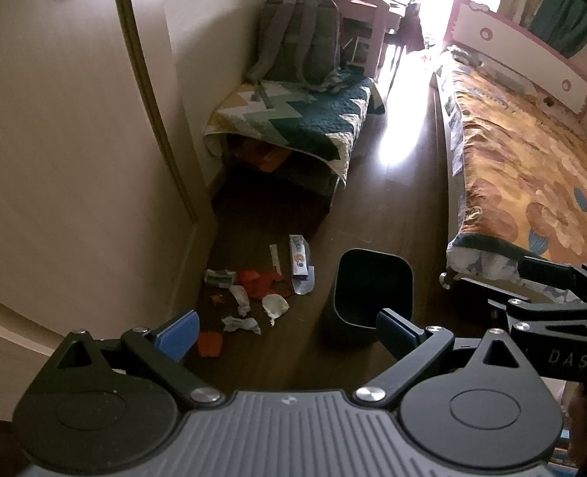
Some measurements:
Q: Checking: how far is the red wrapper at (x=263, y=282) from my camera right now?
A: 1.067 m
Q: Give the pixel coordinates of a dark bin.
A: (x=340, y=325)
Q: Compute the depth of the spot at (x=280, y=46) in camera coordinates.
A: 1.013 m
